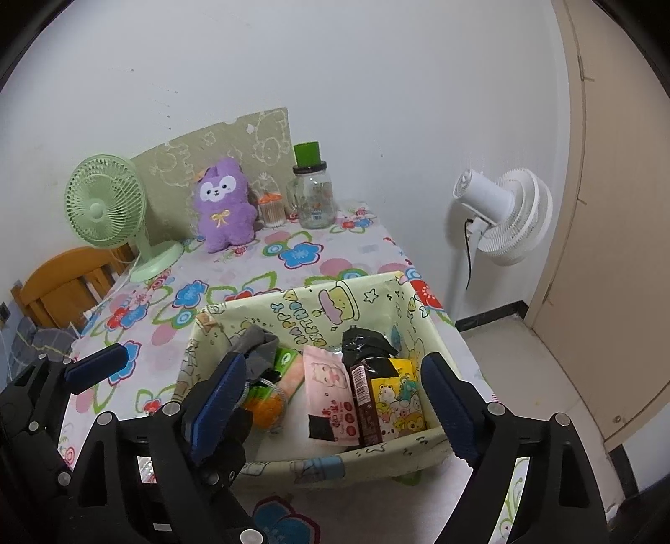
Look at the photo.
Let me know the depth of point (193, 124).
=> 479 millimeters
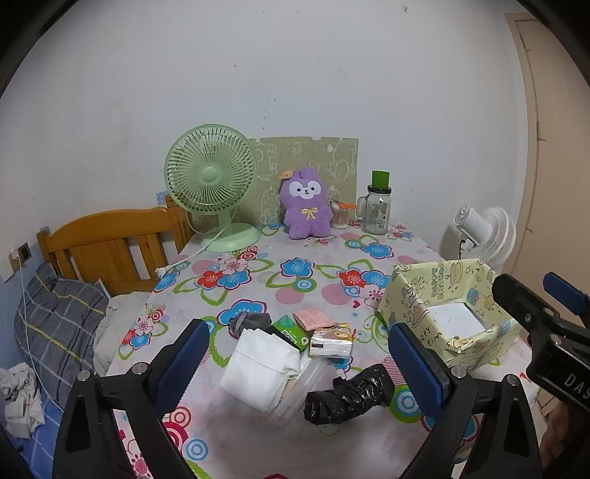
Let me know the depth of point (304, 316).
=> 331 millimeters
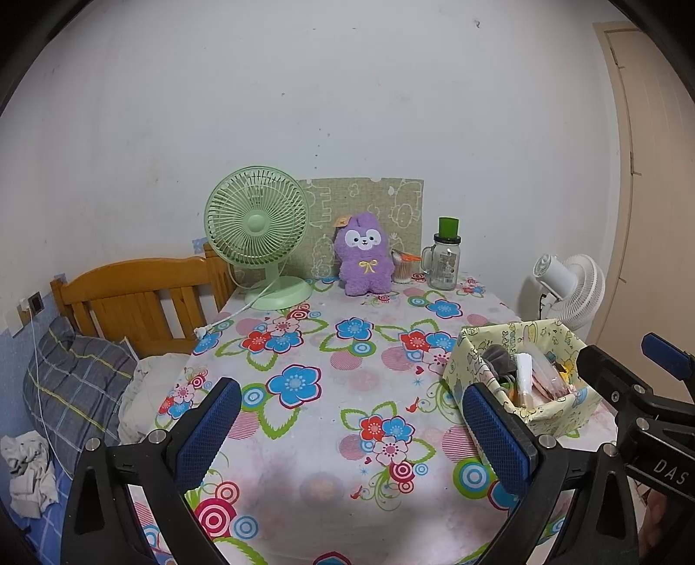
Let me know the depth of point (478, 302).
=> 613 millimeters
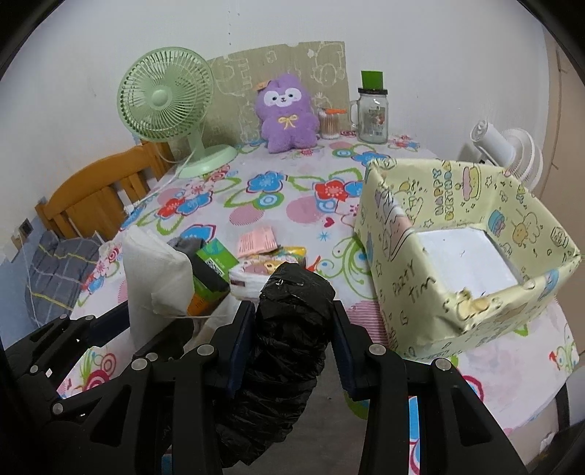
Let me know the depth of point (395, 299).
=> 139 millimeters
